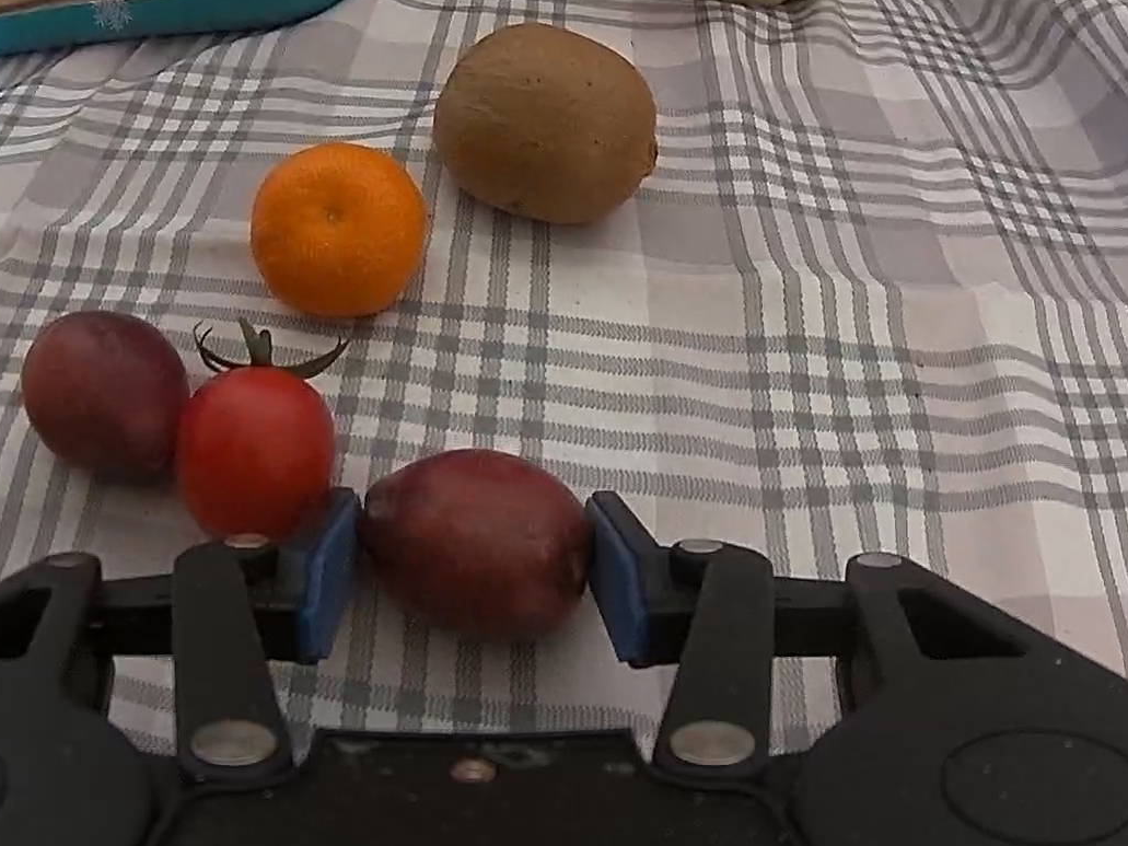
Pushing the kiwi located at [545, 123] to the dark fruit located at [478, 542] moves it, in depth from the camera, closer
If the robot picked up the red tomato located at [253, 433], it would carry it to the dark fruit located at [478, 542] by moving it to the right in the frame.
For the red tomato located at [253, 433] to get to the kiwi, it must be dragged across the image to the right.
Vertical direction in the photo, the dark fruit located at [478, 542] to the kiwi: up.
Vertical direction of the kiwi from the red tomato located at [253, 433] in the frame: up
